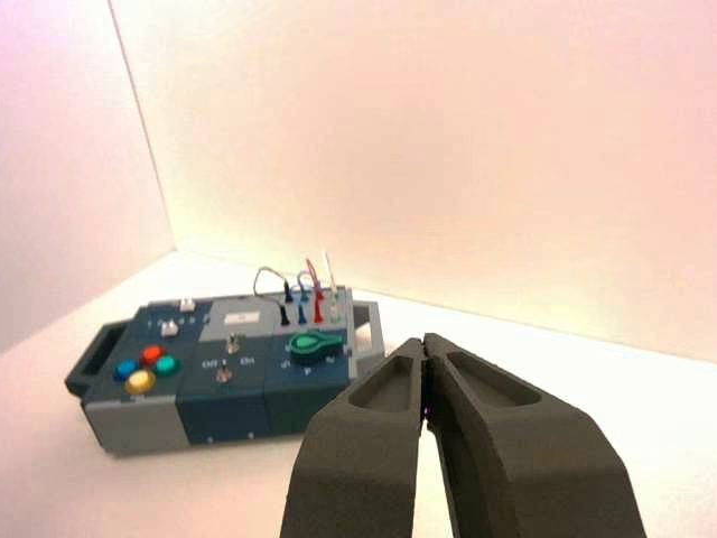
Which way should a virtual pan shift the view, left or right, so that the bottom switch drifts toward the edge?
a: left
b: right
b
Suppose the image is mirrored across its horizontal midline. Is the bottom switch then right or left of centre?
a: right
b: left
b
